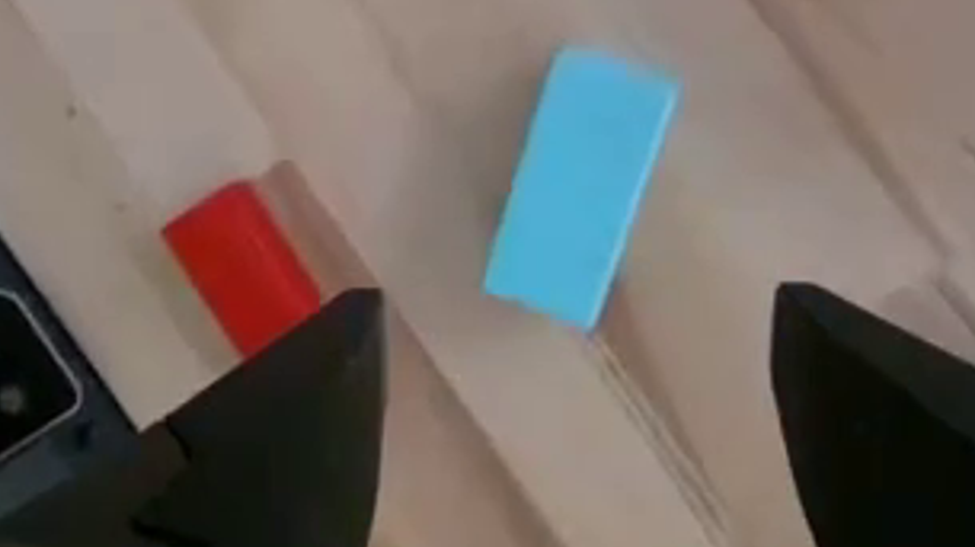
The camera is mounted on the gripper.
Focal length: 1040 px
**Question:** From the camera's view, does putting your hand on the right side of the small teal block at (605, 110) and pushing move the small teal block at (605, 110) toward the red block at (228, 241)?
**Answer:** yes

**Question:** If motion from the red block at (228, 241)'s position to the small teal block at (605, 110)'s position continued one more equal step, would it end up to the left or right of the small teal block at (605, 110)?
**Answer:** right

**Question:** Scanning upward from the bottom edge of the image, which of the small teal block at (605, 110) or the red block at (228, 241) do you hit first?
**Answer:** the red block

